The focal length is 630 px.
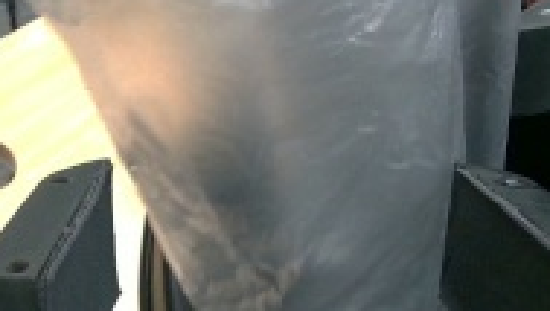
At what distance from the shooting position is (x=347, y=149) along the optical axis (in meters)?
0.104

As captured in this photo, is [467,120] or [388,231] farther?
[467,120]

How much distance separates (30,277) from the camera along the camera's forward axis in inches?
2.60

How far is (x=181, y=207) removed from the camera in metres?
0.107

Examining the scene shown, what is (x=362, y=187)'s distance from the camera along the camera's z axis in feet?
0.355

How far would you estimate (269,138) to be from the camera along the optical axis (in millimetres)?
99

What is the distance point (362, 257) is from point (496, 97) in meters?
0.052

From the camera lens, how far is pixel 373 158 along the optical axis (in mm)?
107

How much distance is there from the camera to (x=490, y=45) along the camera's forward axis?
130 mm

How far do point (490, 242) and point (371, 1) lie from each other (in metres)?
0.037

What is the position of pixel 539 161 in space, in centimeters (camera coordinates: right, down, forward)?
(10.9, 0.3, 27.0)

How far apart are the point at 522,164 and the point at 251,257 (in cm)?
19.4

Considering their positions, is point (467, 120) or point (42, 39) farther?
point (42, 39)

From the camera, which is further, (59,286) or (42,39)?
(42,39)

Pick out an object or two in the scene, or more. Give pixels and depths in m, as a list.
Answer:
- bag (295, 117): 0.098 m

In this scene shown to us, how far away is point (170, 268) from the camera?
12.2cm

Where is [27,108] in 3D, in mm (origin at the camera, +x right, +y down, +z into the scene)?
(-194, -36, 483)

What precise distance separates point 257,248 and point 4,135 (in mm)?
403
